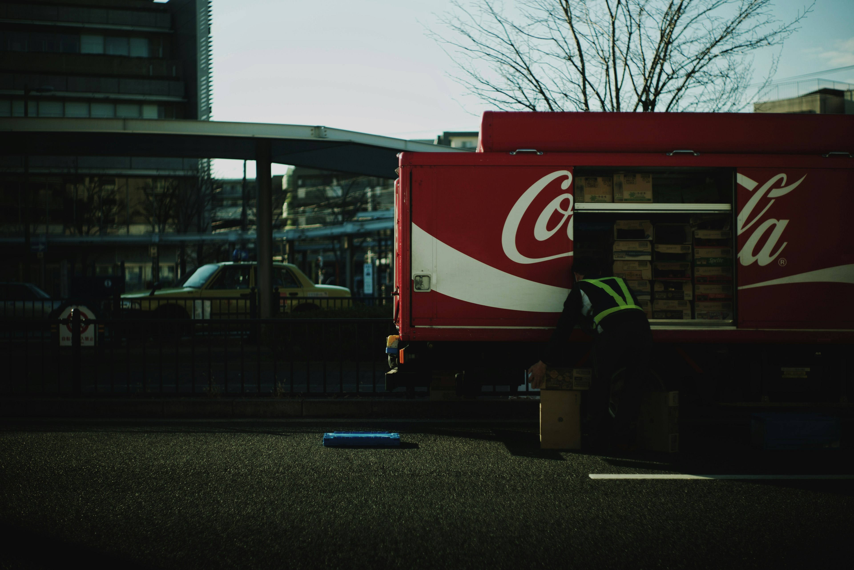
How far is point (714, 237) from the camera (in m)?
6.809
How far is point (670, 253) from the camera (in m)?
6.883
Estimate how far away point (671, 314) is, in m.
6.805
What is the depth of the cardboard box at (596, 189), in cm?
653.9
